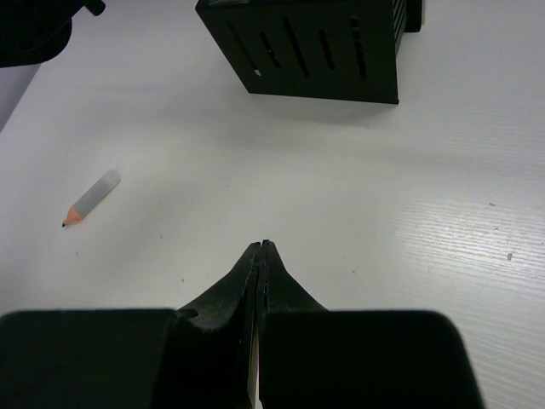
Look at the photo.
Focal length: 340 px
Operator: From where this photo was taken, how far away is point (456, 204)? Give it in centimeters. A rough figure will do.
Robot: 29 centimeters.
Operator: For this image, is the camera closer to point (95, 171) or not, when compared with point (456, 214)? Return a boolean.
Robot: False
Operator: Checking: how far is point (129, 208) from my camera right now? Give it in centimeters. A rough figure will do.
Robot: 43 centimeters.
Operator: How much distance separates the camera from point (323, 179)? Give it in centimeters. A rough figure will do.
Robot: 35 centimeters.
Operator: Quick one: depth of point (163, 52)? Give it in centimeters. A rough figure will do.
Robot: 53 centimeters.
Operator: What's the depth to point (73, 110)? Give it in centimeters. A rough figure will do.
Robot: 56 centimeters.
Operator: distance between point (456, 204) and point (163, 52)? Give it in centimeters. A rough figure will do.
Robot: 48 centimeters.
